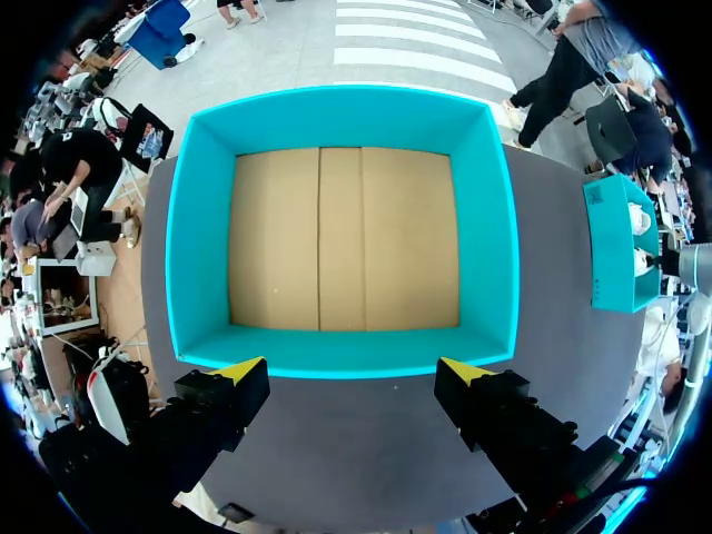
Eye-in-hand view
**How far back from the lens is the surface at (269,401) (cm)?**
Roughly 33.8 cm.

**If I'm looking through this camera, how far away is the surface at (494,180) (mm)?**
Approximately 218 mm.

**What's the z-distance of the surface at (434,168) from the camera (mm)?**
I'd say 333 mm.

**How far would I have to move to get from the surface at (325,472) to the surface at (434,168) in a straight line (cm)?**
59.1 cm or so.

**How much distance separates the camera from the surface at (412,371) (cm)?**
Roughly 19.8 cm from the viewpoint.

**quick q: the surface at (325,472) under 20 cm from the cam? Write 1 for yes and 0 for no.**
0

